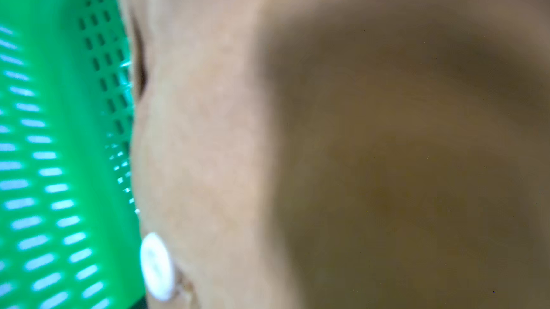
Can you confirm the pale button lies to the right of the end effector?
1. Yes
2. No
2.
